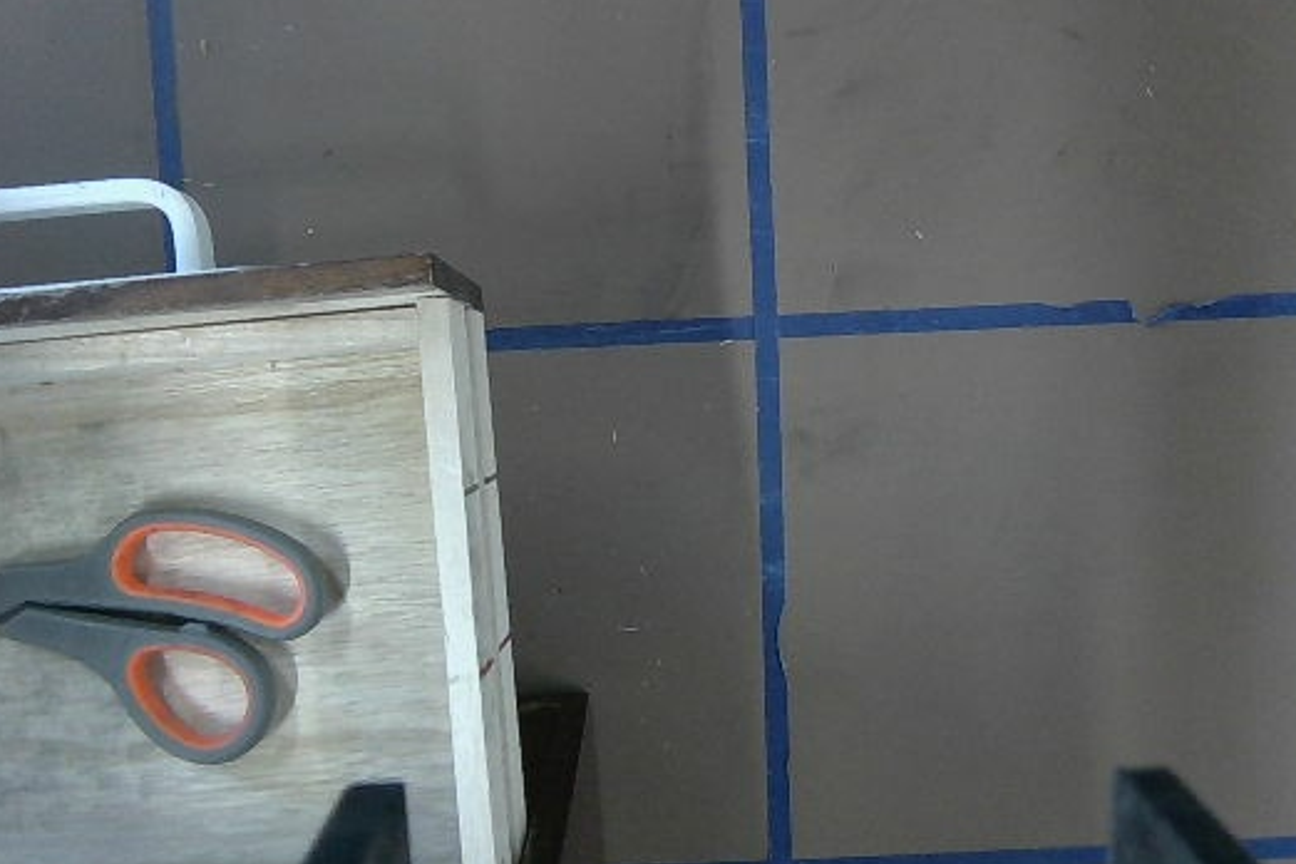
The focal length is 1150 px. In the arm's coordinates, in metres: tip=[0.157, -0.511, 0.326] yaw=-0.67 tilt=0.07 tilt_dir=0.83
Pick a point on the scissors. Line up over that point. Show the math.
Scissors: at (155, 607)
Where the gripper would land: (698, 491)
Offset right in the picture ≈ -0.173 m
Offset up in the picture ≈ -0.016 m
Picture right, in the arm's axes = (cos(yaw), sin(yaw)) = (cos(-0.67), sin(-0.67)) = (0.784, -0.621)
Picture up, in the arm's axes = (-sin(yaw), cos(yaw)) = (0.621, 0.784)
Move = offset right * picture right + offset up * picture up = -0.173 * (0.784, -0.621) + (-0.016) * (0.621, 0.784) = (-0.146, 0.095) m
Target = tip + move = (0.157, -0.511) + (-0.146, 0.095) = (0.011, -0.416) m
Length of the move = sqrt((-0.146)^2 + 0.095^2) = 0.174 m
Lined up before moving (within 0.02 m)? 0.174 >= 0.02, so no
